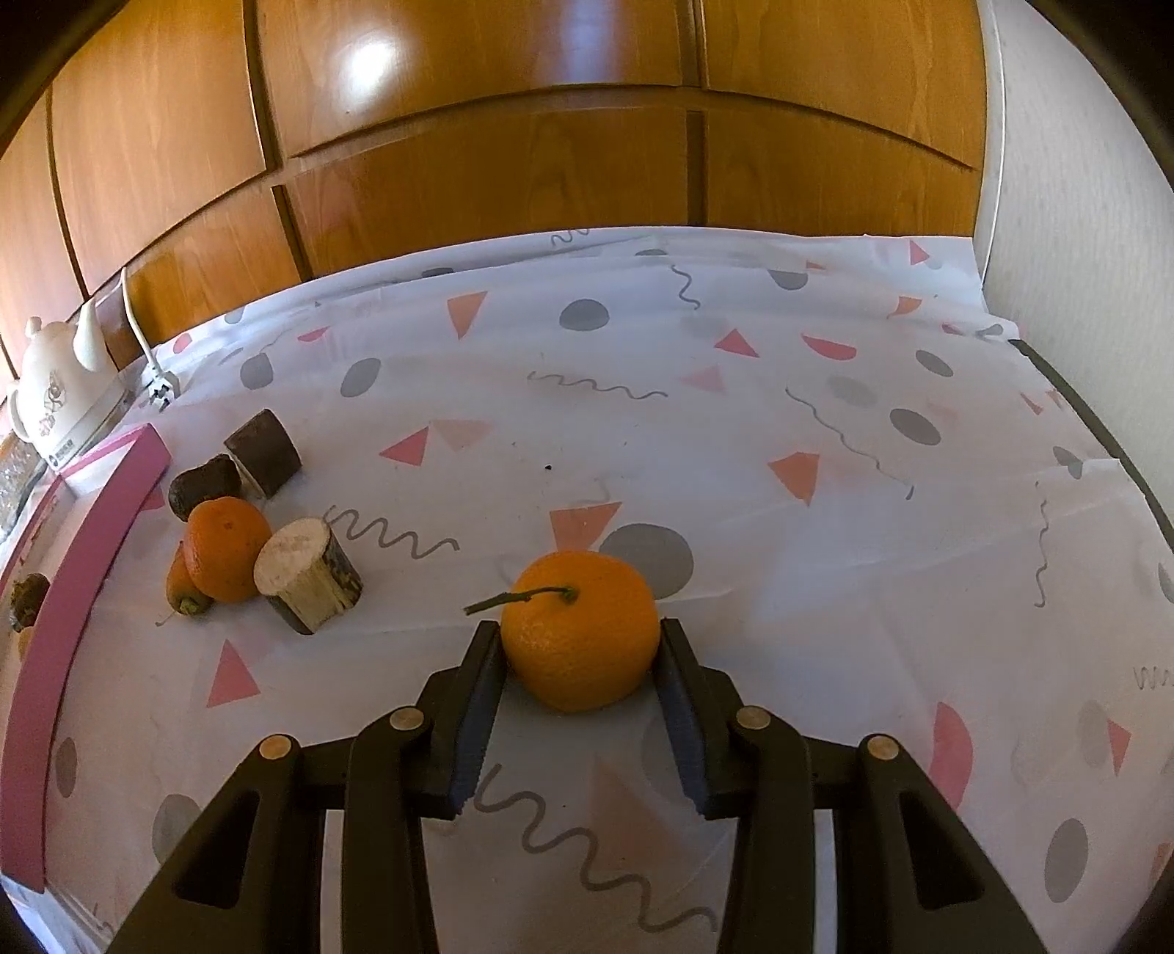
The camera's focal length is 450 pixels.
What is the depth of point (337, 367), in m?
0.247
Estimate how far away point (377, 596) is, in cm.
13.8
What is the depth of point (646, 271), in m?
0.242
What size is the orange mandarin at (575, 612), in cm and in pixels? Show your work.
Physical size ~ 4.1 cm
Edges: (555, 551), (606, 706)
Size in the image = sqrt((606 - 555)**2 + (706 - 551)**2) = 163 px
